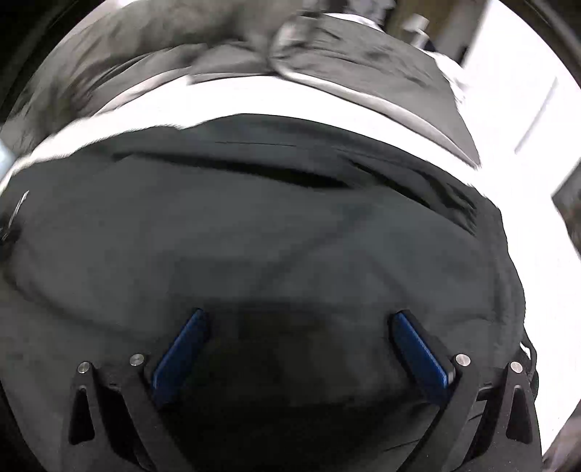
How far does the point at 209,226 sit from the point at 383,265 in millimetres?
113

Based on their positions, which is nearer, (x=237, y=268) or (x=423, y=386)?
(x=423, y=386)

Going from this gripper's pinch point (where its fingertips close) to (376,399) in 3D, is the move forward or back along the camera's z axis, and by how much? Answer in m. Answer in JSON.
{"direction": "back", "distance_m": 0.038}

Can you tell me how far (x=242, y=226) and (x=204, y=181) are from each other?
0.054m

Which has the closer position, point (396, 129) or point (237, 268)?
point (237, 268)

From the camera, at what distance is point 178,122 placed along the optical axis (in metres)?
0.247

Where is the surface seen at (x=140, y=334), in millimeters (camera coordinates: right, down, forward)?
(-90, 49, 99)

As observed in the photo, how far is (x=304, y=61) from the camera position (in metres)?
0.347

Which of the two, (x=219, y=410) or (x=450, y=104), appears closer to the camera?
(x=219, y=410)

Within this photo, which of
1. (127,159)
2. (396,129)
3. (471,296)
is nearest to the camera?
(471,296)

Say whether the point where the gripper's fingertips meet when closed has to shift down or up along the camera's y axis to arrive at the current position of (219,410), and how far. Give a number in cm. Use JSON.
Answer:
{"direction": "down", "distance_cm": 4.2}

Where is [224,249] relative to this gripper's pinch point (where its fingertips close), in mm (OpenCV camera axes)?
(-45, -36, 2)

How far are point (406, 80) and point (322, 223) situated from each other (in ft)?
1.637

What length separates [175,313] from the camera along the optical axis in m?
0.110

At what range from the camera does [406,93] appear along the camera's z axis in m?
0.328

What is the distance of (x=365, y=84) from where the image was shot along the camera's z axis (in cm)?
32.5

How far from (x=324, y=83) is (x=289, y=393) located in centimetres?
44.4

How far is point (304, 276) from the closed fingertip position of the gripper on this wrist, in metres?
0.022

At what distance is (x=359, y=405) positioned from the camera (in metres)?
0.090

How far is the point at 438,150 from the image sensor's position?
11.34 inches

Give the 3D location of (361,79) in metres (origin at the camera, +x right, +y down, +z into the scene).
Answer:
(0.125, -0.332, 0.333)

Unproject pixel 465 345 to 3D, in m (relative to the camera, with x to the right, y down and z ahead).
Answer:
(0.108, 0.061, 0.104)

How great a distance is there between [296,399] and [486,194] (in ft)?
1.216

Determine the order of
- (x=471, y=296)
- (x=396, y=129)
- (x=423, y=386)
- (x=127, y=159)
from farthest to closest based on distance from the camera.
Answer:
(x=396, y=129)
(x=127, y=159)
(x=471, y=296)
(x=423, y=386)

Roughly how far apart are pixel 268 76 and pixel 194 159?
1.097ft

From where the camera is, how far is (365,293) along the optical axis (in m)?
0.123

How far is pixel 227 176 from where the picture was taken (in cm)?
16.1
